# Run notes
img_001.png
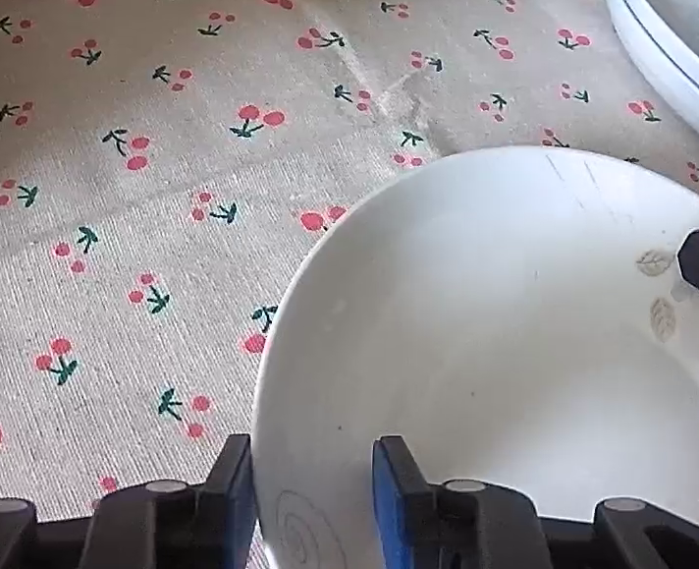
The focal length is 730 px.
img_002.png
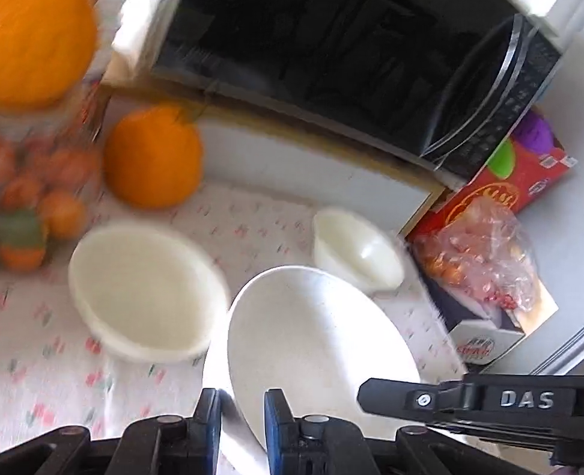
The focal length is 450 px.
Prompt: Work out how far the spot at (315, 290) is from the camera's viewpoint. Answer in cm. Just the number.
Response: 20.4

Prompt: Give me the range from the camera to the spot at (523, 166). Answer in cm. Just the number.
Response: 70.8

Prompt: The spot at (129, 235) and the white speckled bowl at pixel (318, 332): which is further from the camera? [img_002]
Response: spot at (129, 235)

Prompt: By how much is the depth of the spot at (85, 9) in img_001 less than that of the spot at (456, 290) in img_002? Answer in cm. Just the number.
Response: 52.6

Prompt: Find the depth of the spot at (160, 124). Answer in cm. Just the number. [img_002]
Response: 35.5

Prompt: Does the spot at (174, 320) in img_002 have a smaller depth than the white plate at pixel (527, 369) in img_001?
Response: No

